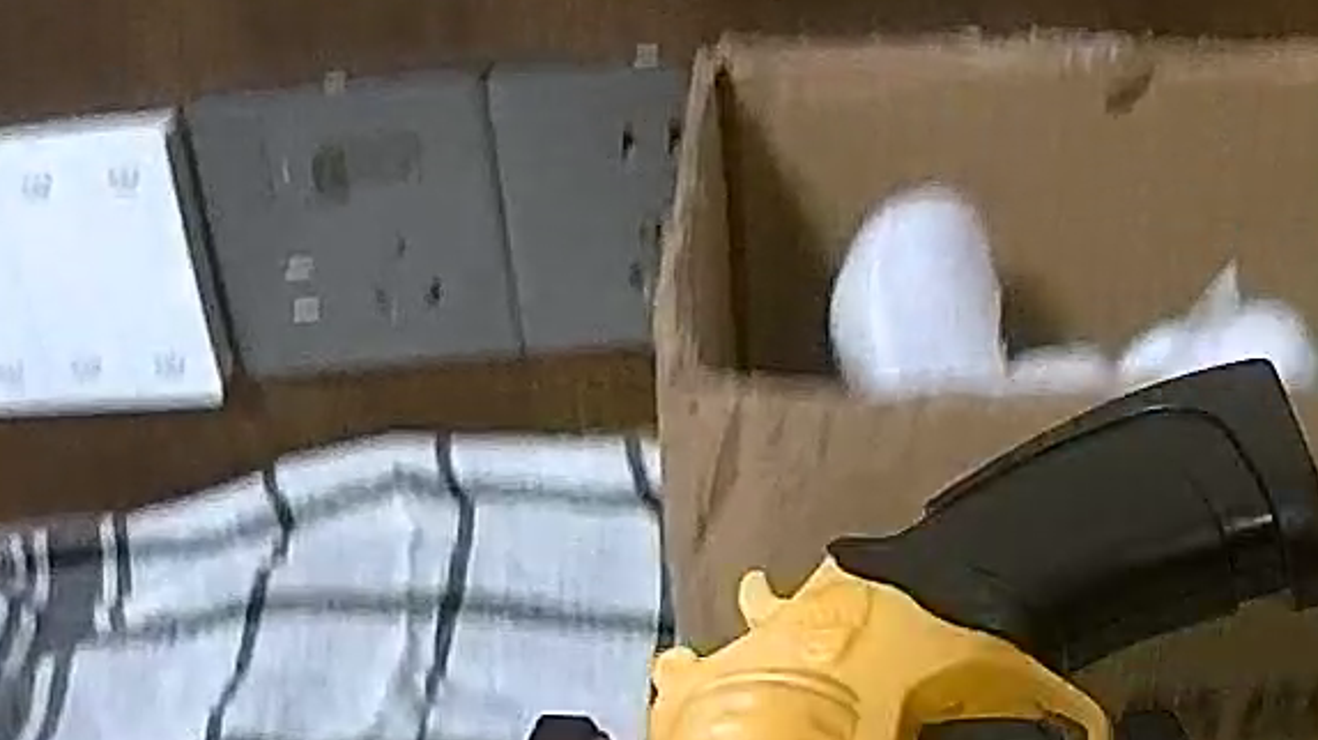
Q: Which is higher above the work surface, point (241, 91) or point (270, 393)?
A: point (241, 91)
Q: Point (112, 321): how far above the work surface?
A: 6.2 cm
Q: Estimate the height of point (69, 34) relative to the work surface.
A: 14.5 cm
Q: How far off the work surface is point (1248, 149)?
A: 11.2 cm
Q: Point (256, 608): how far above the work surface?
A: 0.0 cm
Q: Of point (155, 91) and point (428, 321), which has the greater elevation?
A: point (155, 91)
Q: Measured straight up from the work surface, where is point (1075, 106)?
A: 12.3 cm
